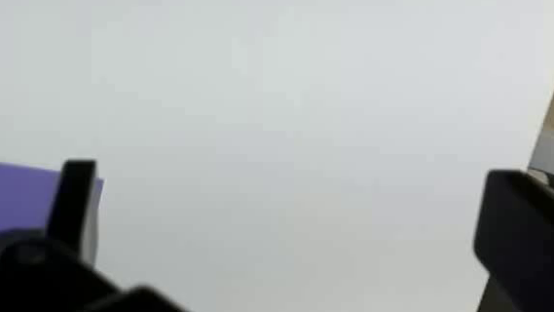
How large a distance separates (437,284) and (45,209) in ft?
1.166

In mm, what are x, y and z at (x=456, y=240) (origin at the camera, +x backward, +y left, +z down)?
(-661, -152, 72)

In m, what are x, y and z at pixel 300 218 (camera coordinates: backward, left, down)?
(-0.593, -0.017, 0.050)

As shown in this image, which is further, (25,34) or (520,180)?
(25,34)

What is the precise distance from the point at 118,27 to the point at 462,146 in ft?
1.019

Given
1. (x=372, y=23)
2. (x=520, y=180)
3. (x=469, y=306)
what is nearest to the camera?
(x=520, y=180)

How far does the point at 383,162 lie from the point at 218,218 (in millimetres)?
144

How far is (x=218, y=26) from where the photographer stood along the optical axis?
0.510 m

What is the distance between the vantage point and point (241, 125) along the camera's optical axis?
0.544 metres

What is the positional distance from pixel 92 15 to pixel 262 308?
0.284 meters

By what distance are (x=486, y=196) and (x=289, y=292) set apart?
1.493 feet

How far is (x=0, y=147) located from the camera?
1.562 feet

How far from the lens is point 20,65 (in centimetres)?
46.3

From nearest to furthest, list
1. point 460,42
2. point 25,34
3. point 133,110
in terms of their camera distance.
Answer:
1. point 25,34
2. point 133,110
3. point 460,42

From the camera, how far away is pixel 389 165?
60.8 cm

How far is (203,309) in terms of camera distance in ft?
1.921

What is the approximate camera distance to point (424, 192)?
0.631 meters

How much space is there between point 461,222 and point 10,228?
0.382m

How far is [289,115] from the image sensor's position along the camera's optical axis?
1.826 feet

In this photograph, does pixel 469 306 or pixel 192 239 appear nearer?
pixel 192 239

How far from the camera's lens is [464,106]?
618 millimetres

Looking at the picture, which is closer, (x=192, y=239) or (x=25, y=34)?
(x=25, y=34)

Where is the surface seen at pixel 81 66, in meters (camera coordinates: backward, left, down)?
(-0.480, 0.136, -0.062)
